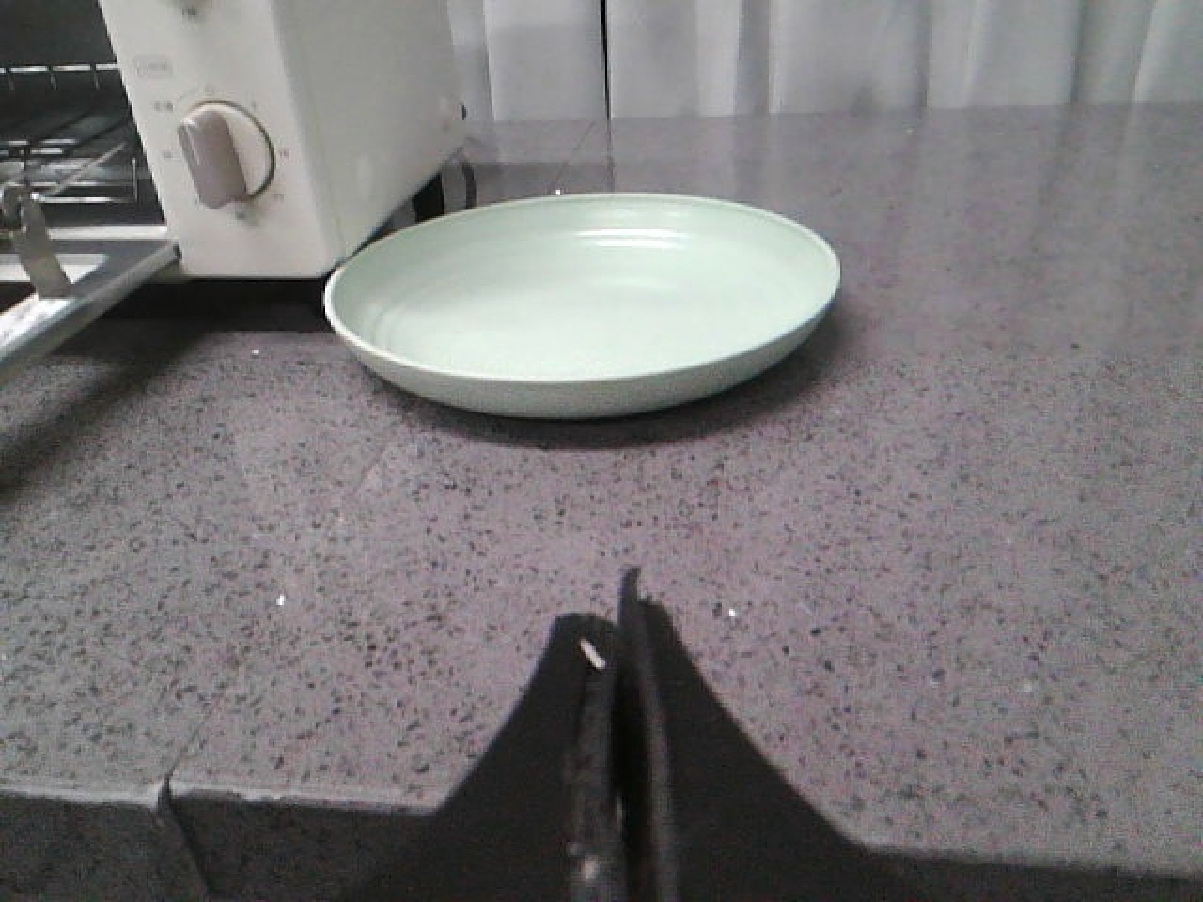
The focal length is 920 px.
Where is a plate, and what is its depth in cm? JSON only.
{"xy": [566, 305], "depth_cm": 39.0}
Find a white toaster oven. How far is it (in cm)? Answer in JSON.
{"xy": [239, 139], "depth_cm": 33.9}
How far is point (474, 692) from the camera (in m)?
0.208
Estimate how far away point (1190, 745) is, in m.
0.185
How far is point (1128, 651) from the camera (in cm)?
20.8
